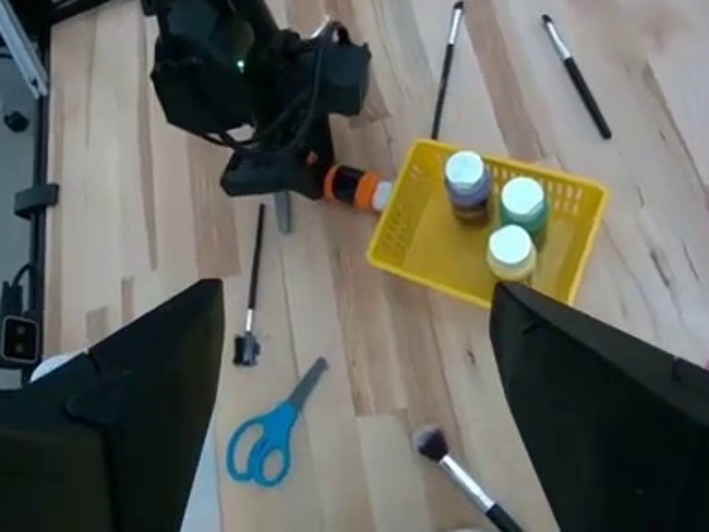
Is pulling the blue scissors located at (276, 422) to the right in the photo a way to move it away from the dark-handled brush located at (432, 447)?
no

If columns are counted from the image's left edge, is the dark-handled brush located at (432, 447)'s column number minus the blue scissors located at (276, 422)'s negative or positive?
positive

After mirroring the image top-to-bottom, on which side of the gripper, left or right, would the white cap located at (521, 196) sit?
right

